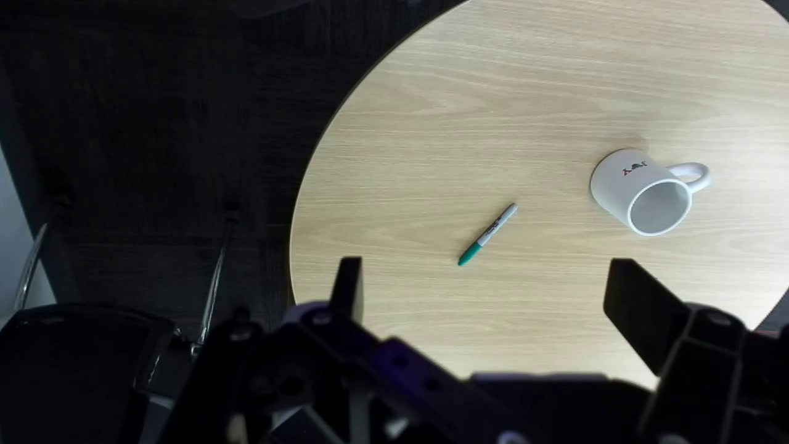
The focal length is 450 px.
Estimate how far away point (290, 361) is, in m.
0.112
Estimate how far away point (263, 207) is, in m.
1.509
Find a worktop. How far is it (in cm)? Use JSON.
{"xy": [400, 154], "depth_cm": 65.0}
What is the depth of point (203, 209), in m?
1.490
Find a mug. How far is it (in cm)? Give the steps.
Pixel: (619, 182)
Opposite edges: (638, 233), (653, 161)
Apparent size = sqrt((653 - 638)^2 + (233 - 161)^2) = 74 px
Actual size ≈ 10.3 cm
Depth = focal length * actual size / apparent size = 450 * 10.3 / 74 = 62.6 cm
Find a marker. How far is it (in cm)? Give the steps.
Pixel: (488, 235)
Opposite edges: (458, 264), (516, 205)
Apparent size = sqrt((516 - 458)^2 + (264 - 205)^2) = 83 px
Actual size ≈ 13.0 cm
Depth = focal length * actual size / apparent size = 450 * 13.0 / 83 = 70.5 cm
